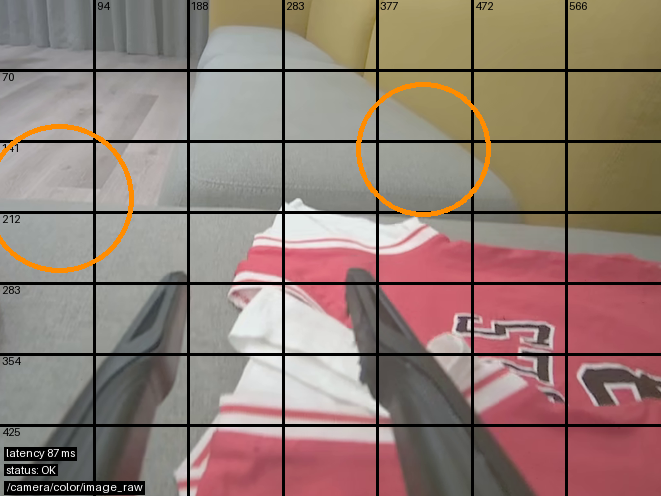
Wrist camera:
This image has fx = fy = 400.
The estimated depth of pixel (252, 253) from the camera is 0.312 m.
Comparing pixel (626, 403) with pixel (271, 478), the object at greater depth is pixel (626, 403).
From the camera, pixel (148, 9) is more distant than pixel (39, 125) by 1.524 m.
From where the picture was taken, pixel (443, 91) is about 0.994 m away.
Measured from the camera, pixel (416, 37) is 1.150 m away.
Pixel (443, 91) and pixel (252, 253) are 0.844 m apart.
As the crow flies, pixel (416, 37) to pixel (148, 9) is 2.851 m.
